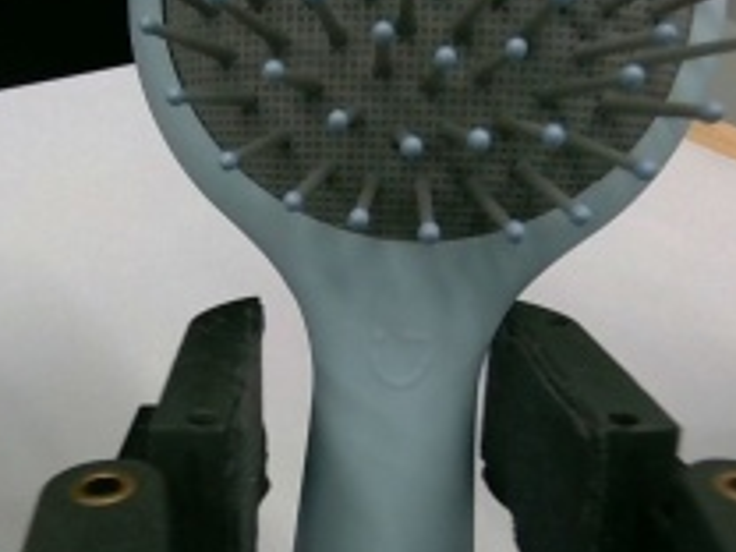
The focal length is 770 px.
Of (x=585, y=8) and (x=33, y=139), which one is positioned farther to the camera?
(x=33, y=139)

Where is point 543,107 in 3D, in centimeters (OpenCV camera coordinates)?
(1.8, -1.8, 8.3)

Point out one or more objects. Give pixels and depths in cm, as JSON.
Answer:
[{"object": "handle", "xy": [376, 490], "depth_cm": 8.5}]

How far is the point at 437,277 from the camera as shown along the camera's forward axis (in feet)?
0.284

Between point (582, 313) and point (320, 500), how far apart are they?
227 mm

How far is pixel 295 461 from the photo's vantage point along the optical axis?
0.726ft

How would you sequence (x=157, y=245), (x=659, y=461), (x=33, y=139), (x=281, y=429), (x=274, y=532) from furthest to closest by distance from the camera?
(x=33, y=139) → (x=157, y=245) → (x=281, y=429) → (x=274, y=532) → (x=659, y=461)

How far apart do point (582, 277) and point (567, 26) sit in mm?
244

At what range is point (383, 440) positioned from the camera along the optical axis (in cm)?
8.6

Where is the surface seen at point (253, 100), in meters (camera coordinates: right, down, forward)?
(-0.012, -0.019, 0.083)

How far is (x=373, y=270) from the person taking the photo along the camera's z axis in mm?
87

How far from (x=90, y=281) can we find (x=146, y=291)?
0.022 meters

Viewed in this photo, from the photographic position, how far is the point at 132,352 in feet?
0.817

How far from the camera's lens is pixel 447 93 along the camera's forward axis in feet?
0.272

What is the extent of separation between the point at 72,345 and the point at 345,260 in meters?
0.189

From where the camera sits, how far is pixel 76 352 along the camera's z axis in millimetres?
246

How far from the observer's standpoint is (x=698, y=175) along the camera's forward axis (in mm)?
402

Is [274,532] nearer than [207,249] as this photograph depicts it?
Yes
